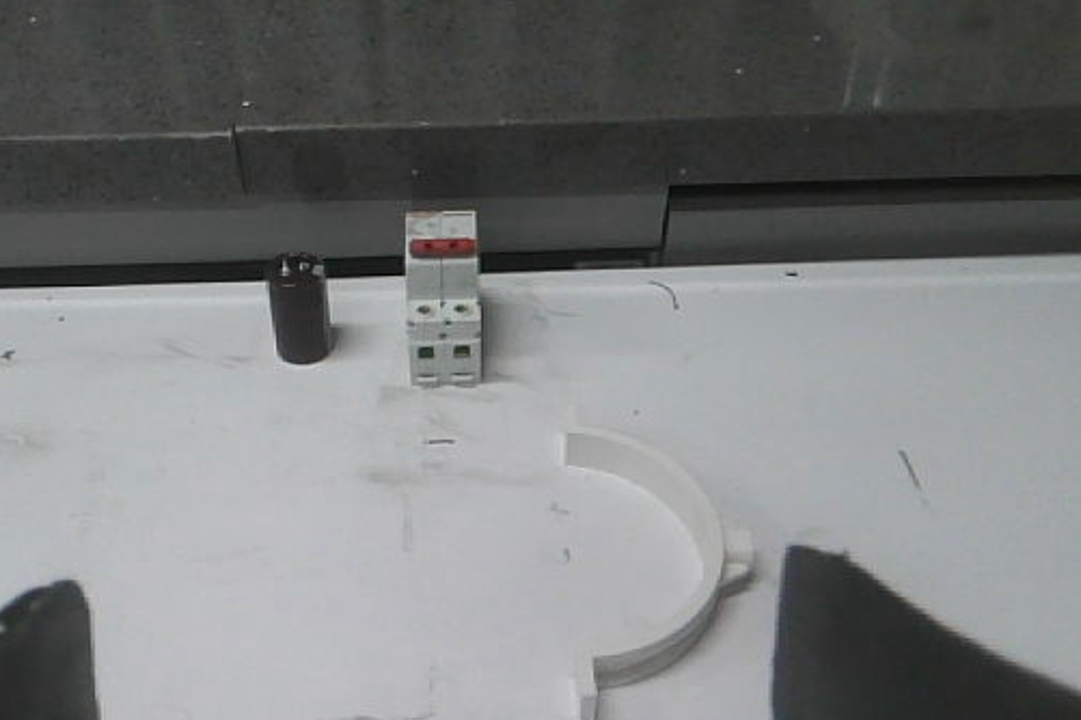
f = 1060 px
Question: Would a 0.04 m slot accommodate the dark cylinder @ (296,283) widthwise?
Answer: Yes.

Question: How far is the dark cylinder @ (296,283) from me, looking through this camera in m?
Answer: 0.511 m.

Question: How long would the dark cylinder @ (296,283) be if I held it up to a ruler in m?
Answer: 0.058 m.

